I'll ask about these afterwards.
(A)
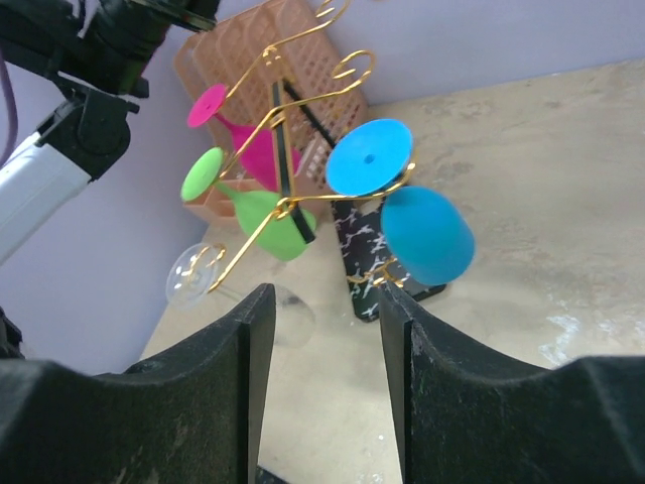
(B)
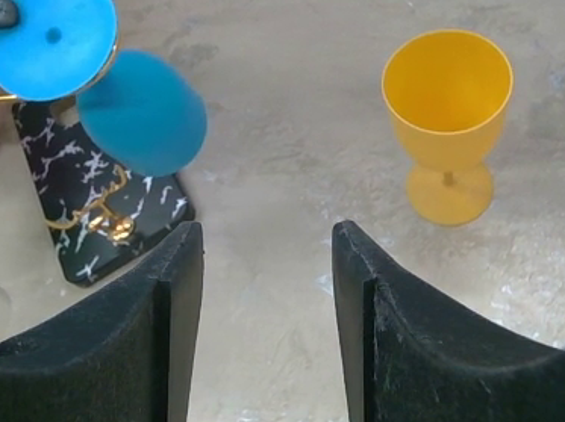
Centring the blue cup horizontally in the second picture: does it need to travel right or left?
Right.

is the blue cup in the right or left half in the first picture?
Right.

